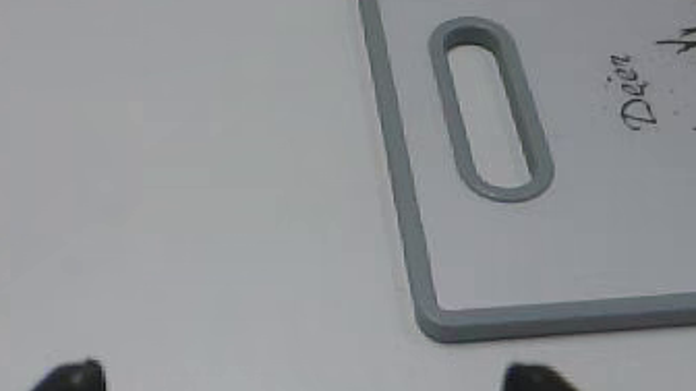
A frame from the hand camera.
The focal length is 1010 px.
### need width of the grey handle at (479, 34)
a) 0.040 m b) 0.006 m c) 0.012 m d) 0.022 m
a)

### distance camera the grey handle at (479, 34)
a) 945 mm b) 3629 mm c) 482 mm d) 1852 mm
c)

